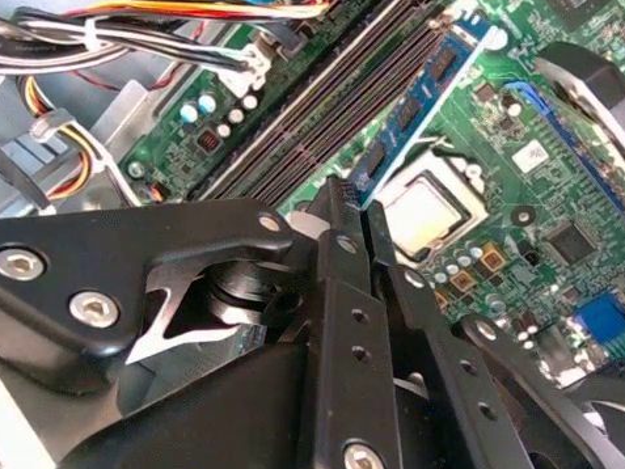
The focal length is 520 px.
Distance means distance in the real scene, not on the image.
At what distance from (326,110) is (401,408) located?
16.6 cm

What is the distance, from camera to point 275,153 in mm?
240

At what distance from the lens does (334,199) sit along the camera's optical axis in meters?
0.157

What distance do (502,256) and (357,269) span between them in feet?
0.549

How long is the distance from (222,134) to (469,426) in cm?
17.9

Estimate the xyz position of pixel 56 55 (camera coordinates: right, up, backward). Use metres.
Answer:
(-0.086, 0.060, -0.174)

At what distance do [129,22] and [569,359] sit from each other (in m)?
0.249

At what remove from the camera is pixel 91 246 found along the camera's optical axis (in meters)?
0.088

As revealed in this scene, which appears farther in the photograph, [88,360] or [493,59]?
[493,59]

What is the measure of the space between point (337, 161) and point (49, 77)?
142mm

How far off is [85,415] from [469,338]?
0.256ft

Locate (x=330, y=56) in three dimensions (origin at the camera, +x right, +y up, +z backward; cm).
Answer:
(0.8, 7.3, -21.5)

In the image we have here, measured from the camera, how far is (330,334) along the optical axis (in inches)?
3.50

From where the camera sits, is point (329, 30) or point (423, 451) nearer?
point (423, 451)

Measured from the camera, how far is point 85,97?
9.84 inches

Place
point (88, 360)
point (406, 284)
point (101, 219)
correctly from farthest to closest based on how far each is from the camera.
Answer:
1. point (406, 284)
2. point (101, 219)
3. point (88, 360)

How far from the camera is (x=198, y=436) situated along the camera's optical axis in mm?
69

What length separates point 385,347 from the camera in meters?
0.092

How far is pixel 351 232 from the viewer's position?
138mm

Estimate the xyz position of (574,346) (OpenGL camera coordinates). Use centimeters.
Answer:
(13.8, -5.9, -27.2)

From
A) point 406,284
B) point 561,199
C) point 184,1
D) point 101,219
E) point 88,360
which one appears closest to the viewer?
point 88,360

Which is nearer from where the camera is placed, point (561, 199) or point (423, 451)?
point (423, 451)

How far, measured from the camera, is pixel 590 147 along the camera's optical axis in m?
0.192
